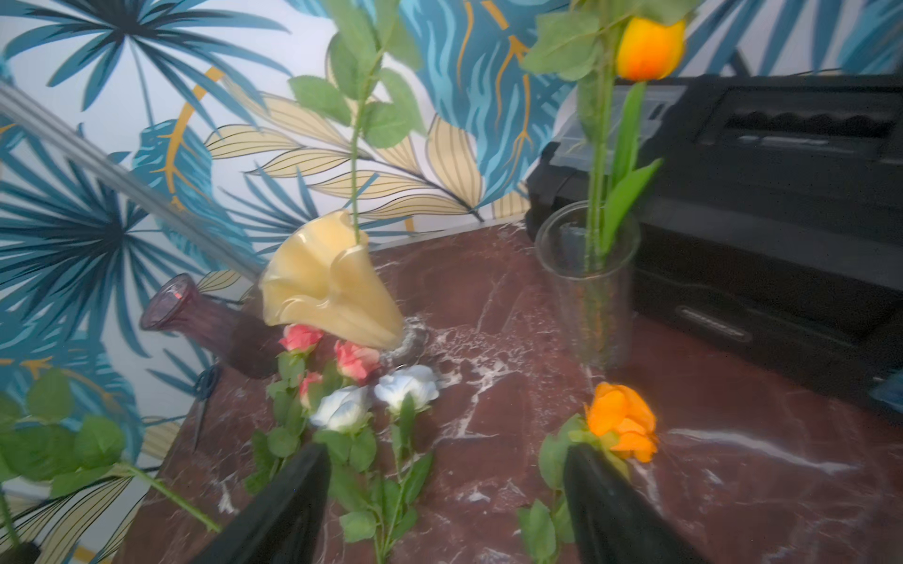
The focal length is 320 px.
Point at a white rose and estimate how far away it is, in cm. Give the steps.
Position in the image: (343, 408)
Endpoints: (313, 414), (368, 405)
Size in the image = sqrt((368 - 313)^2 + (414 - 405)^2) = 56 px
Real size ≈ 7.7 cm
Depth = focal length * real size / size in the image = 320 * 7.7 / 56 = 44.0 cm
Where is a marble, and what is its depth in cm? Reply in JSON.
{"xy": [772, 476], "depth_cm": 28.6}
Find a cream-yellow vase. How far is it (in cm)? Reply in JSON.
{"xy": [315, 255], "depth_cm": 42.7}
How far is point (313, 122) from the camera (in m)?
0.526
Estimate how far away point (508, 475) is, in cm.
37.2
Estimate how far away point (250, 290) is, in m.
0.833
